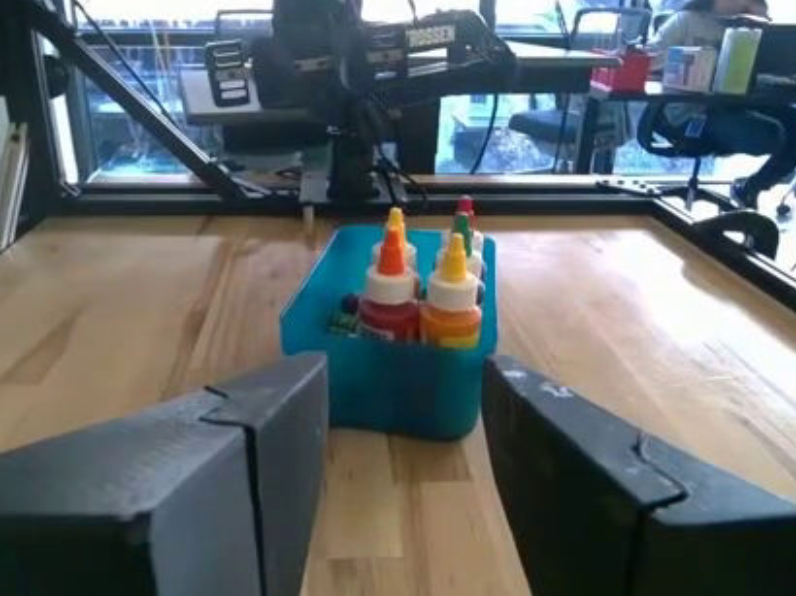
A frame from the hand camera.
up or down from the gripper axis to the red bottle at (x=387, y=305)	down
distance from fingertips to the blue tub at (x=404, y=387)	25.1 centimetres
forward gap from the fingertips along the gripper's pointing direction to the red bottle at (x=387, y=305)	22.6 centimetres
